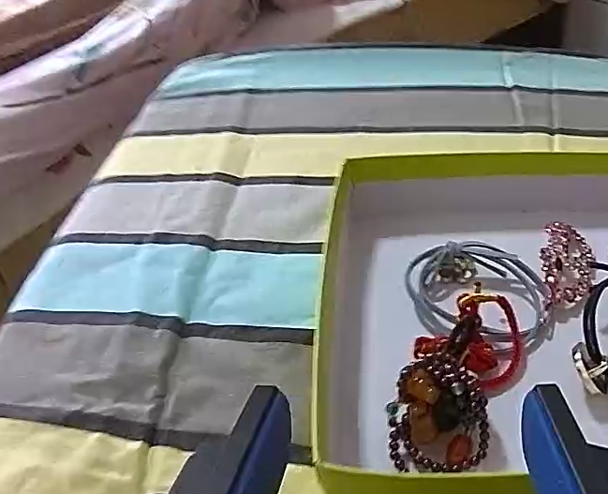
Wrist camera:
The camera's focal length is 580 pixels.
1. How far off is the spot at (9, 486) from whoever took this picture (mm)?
Approximately 179 mm.
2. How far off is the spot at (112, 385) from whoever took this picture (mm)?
Approximately 210 mm.
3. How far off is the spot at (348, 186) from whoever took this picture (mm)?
Approximately 253 mm.
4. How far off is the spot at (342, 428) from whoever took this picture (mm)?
Approximately 186 mm.
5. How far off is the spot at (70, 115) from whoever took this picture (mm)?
Approximately 578 mm.
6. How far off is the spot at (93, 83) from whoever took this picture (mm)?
Approximately 579 mm.
